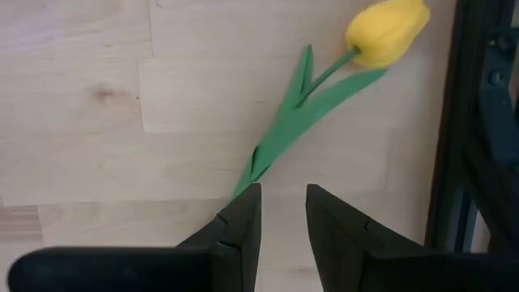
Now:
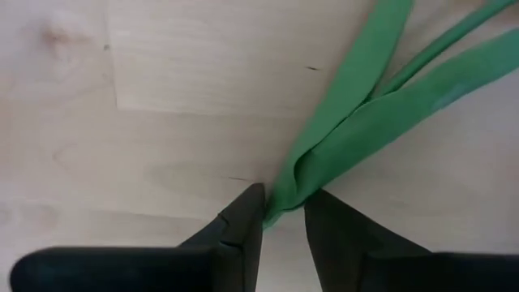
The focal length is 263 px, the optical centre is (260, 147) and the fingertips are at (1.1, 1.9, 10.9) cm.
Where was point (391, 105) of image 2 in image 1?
[293, 118]
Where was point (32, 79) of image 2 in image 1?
[87, 119]
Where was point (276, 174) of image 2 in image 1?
[244, 164]
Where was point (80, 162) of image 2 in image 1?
[117, 168]
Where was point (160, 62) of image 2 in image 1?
[170, 103]
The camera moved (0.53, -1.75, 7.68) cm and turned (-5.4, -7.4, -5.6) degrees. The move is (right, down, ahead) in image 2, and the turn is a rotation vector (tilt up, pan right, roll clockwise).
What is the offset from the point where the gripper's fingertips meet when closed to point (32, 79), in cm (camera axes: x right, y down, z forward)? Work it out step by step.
Match in image 1: (87, 119)
Lens distortion: small
With the camera's turn undone = (87, 119) rotated by (5.4, 7.4, 5.6) degrees = (134, 82)
Shift in x = 134 - 32 = 102 px
Pixels from centre = 134 - 260 = -126 px
Depth = (focal length * move right - pixels from centre * move ahead) / shift = (263 * 0.53 - (-126) * 7.68) / 102 = (139.39 - (-967.68)) / 102 = 1107.07 / 102 = 10.9 cm
Right of the camera ≈ -9.6 cm
Down from the camera ≈ -2.9 cm
Offset = (right, down, depth) - fingertips = (-9.6, -2.9, 10.9) - (1.1, 1.9, 10.9) = (-10.7, -4.8, 0.0) cm
If I closed now, would that point be between the fingertips? no
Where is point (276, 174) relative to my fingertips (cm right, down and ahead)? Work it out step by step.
Match in image 1: (244, 164)
Lens distortion: small
With the camera's turn undone = (244, 164) rotated by (5.4, 7.4, 5.6) degrees = (278, 139)
Shift in y = 139 - 174 = -35 px
Pixels from centre = 139 - 147 = -8 px
Depth = (focal length * move down - pixels from centre * move ahead) / shift = (263 * (-1.75) - (-8) * 7.68) / (-35) = (-460.25 - (-61.44)) / (-35) = -398.81 / (-35) = 11.4 cm
Right of the camera = (x - centre x) * depth / focal length = (276 - 260) * 11.4 / 263 = 0.7 cm
Down from the camera = (y - centre y) * depth / focal length = (174 - 147) * 11.4 / 263 = 1.2 cm
Offset = (right, down, depth) - fingertips = (0.7, 1.2, 11.4) - (1.1, 1.9, 10.9) = (-0.4, -0.7, 0.5) cm
If I closed now, would that point be between the fingertips? maybe
